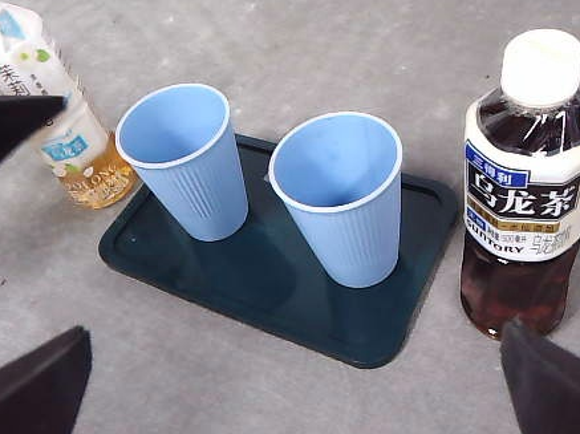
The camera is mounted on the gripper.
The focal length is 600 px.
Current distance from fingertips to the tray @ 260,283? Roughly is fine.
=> 324 mm.
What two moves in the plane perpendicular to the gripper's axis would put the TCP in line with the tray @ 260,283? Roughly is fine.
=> Left by 26 mm and down by 147 mm.
